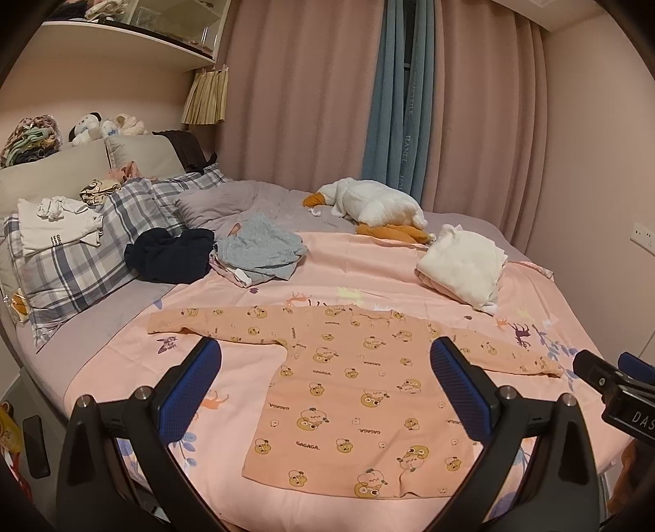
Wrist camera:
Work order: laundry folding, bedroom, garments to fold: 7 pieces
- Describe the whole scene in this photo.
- A bed with pink and grey bedding stands in a bedroom with pink and blue curtains, and an orange long-sleeved top is spread out flat on it. Other clothes, plaid bedding and a white and orange plush toy lie around the top. Dark gripper jaws with blue pads reach in from the bottom of the view.
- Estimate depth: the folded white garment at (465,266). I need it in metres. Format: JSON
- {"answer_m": 0.704}
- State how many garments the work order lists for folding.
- 7 pieces
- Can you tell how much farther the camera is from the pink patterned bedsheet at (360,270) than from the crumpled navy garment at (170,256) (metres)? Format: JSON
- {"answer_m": 0.174}
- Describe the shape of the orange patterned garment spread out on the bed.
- It is T-shaped, with two long sleeves stretched out to the sides and a wide, straight body.
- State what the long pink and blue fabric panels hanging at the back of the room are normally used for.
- Covering a window
